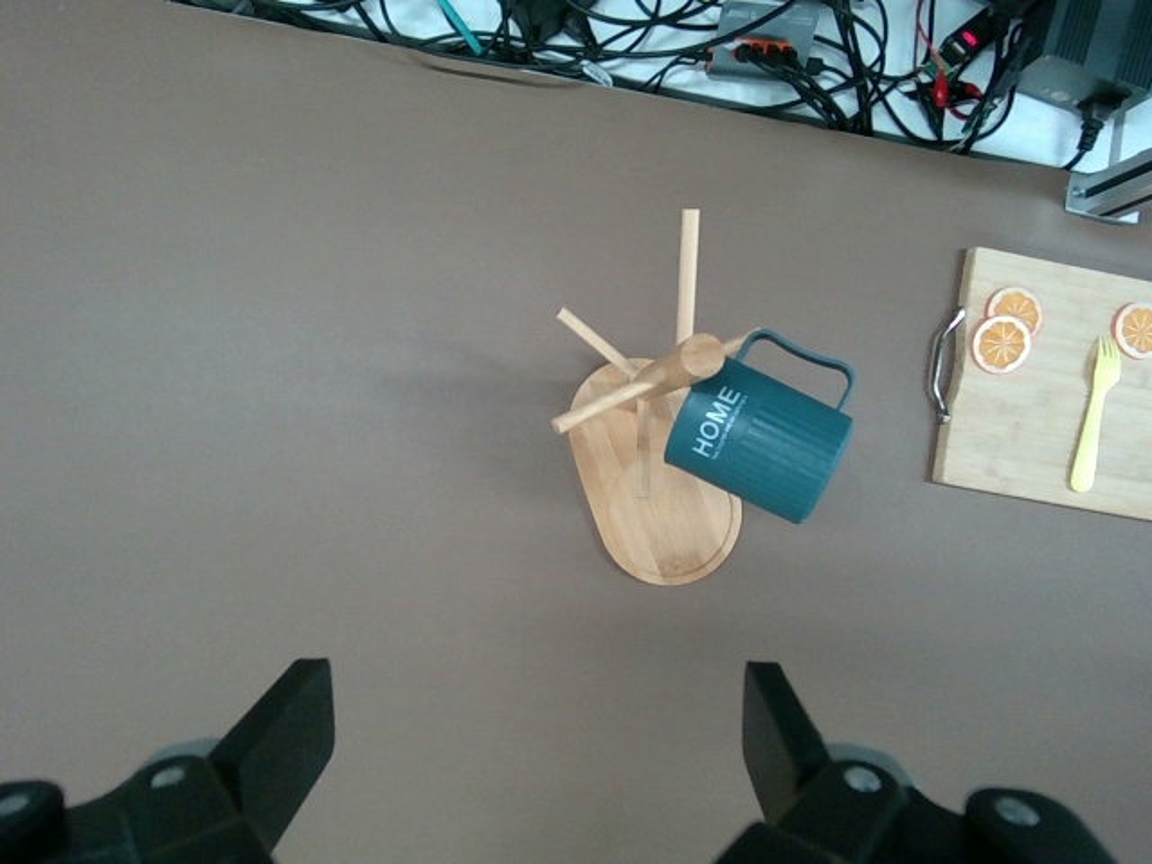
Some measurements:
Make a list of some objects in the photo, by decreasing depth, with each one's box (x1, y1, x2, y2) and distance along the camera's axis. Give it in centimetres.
1. yellow fork: [1069, 337, 1121, 493]; 69.2 cm
2. wooden cutting board: [932, 248, 1152, 520]; 68.8 cm
3. orange slice: [986, 286, 1044, 337]; 68.5 cm
4. orange slice: [972, 315, 1031, 374]; 68.2 cm
5. metal bracket: [1066, 149, 1152, 223]; 67.5 cm
6. black power adapter: [1017, 0, 1152, 112]; 66.5 cm
7. wooden mug tree: [553, 211, 743, 585]; 65.9 cm
8. teal mug: [664, 329, 855, 524]; 42.0 cm

